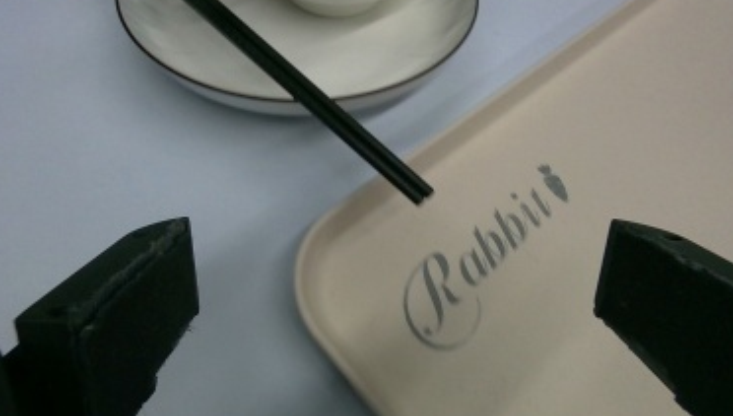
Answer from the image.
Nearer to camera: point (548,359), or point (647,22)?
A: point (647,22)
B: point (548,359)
B
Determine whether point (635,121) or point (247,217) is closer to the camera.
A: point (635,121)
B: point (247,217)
B
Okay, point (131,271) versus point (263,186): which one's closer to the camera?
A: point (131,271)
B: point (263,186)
A
